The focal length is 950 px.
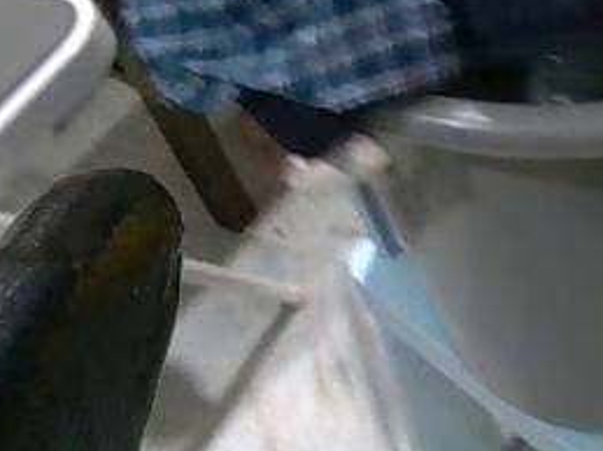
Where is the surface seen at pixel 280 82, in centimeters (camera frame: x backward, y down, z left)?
(-34.0, -5.1, 0.7)

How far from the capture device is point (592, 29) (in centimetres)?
31.6

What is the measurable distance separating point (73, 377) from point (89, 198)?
21mm

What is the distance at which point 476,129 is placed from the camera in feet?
1.10

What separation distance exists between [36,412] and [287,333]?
3.360ft

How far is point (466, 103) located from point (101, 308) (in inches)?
10.96

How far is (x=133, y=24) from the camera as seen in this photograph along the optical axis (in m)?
0.38

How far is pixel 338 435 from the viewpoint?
38.91 inches

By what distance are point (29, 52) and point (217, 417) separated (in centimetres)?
43.4

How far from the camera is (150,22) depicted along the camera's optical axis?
0.37 meters

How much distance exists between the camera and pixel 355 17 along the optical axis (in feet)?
1.09

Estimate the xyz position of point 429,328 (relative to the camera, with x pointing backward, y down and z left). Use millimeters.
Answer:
(-673, 74, -92)

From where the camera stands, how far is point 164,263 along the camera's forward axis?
100 millimetres

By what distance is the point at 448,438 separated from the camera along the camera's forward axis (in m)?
0.86

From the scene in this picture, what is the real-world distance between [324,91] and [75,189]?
0.25 meters

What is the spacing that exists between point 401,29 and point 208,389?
2.602ft

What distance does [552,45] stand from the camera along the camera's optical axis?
0.32 m

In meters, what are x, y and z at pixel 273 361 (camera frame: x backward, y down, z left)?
(-1.067, 0.150, 0.027)
